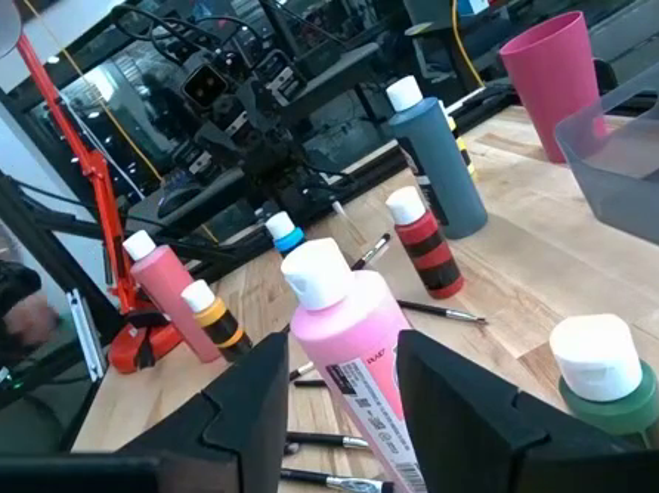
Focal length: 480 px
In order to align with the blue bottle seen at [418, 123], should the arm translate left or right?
right

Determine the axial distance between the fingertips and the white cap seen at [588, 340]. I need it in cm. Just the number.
5.8

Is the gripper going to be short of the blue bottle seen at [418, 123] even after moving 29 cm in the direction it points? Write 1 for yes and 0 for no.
1

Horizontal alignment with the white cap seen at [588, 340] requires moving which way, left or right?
right

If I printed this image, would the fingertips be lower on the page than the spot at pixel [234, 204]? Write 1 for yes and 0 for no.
1

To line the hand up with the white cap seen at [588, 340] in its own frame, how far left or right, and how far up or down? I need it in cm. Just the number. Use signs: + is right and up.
[9.4, -3.1]

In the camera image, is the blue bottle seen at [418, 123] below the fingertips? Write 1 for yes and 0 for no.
0

